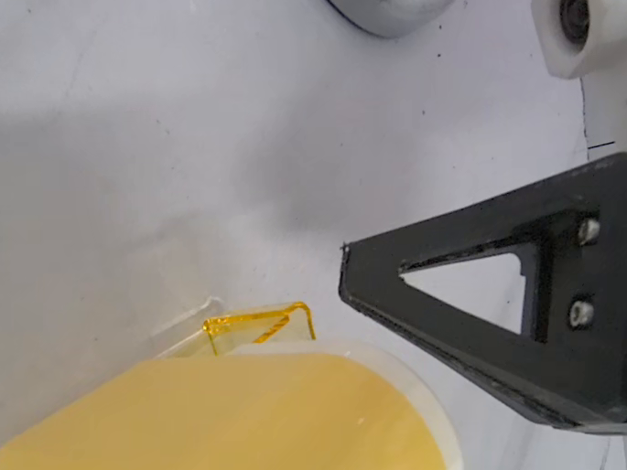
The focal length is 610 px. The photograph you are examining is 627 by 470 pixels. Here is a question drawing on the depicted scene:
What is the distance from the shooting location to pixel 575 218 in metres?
0.183

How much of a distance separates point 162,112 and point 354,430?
0.113 metres

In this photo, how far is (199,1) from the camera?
0.201m

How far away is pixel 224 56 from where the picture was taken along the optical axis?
207 mm

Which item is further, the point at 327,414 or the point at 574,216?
the point at 574,216

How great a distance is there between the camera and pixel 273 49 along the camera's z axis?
229mm

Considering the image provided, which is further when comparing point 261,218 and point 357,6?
point 357,6

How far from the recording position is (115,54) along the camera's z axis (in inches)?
6.73

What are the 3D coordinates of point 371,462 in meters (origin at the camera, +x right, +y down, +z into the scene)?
(0.010, 0.036, 0.102)

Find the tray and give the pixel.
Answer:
(261,327)

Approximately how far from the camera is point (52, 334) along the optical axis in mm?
142

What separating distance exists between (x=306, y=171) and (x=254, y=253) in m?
0.042

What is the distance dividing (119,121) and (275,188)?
0.216 feet

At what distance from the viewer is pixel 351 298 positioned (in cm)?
18.2

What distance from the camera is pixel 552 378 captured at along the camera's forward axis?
166 mm

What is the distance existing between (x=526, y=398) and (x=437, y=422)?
0.249 ft

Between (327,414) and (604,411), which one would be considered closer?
(327,414)

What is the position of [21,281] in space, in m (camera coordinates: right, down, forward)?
(-0.070, 0.010, 0.138)
